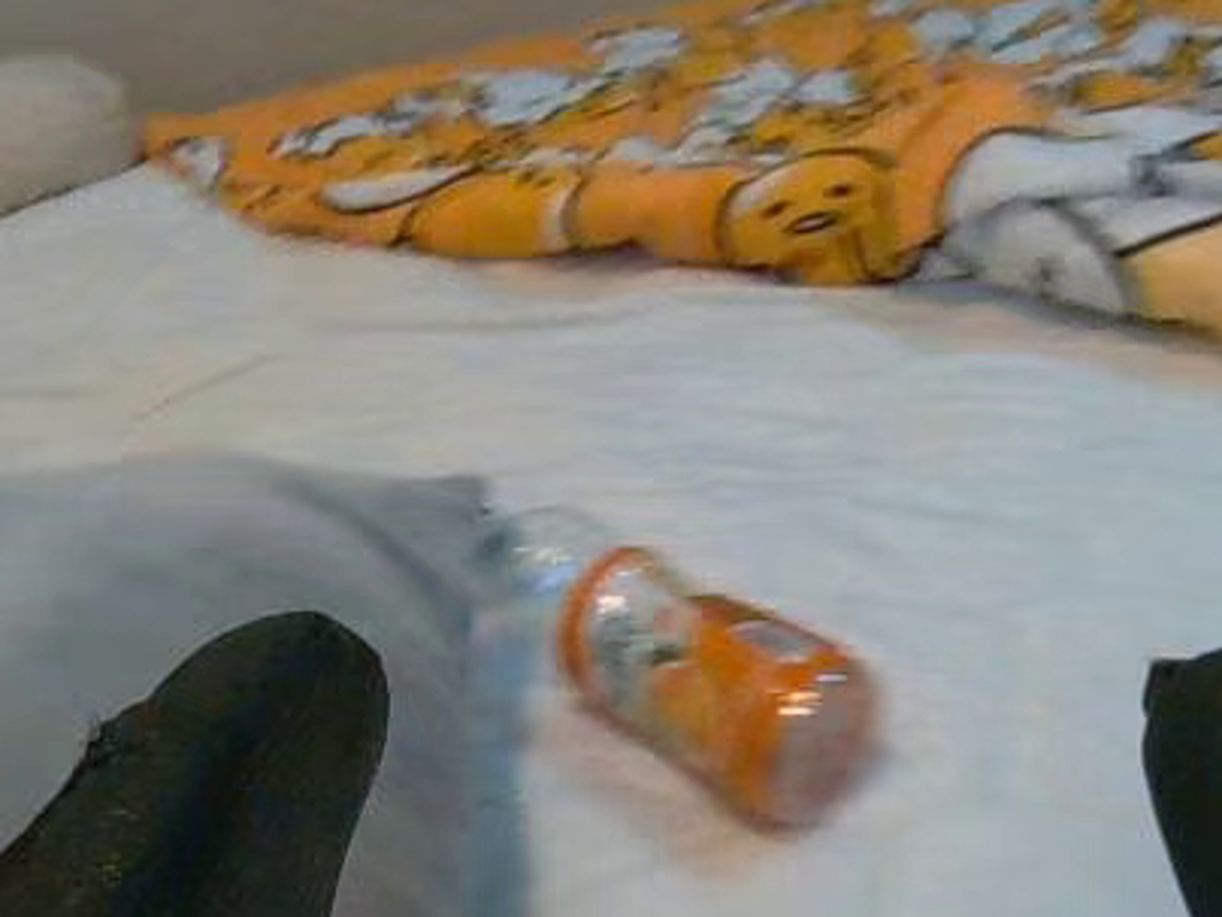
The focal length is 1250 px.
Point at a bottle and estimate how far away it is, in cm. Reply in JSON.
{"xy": [730, 688], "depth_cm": 36.5}
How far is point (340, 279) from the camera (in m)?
0.83
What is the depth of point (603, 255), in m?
0.80
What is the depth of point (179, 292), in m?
0.85
